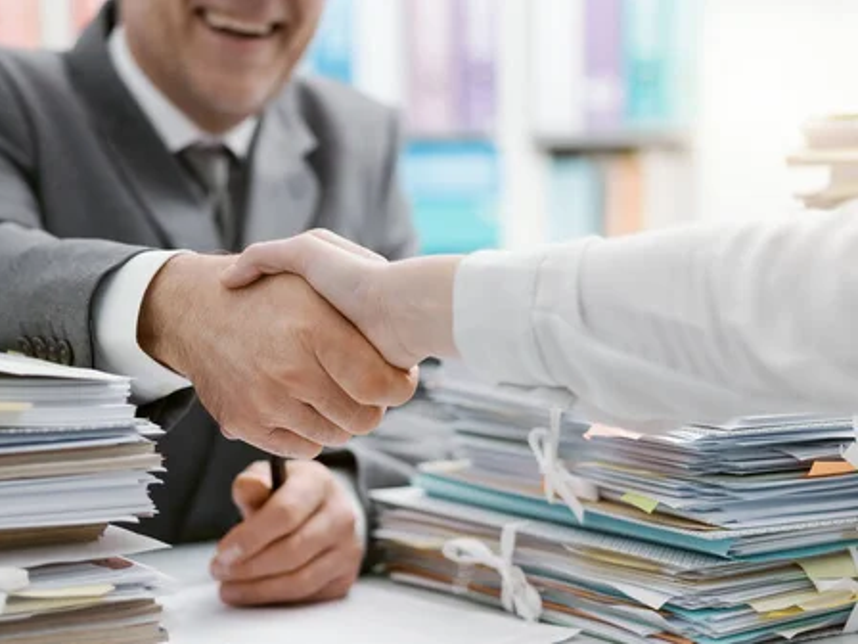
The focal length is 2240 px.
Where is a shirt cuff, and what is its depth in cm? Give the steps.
Location: (125, 324)
Opposite edges: (123, 265), (140, 403)
Apparent size = sqrt((140 - 123)**2 + (403 - 265)**2) = 139 px
Actual size ~ 9.0 cm
Distance = focal length * actual size / apparent size = 2240 * 9.0 / 139 = 145.0 cm
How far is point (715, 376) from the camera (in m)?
1.236
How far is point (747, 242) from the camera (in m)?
1.215
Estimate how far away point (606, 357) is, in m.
1.255
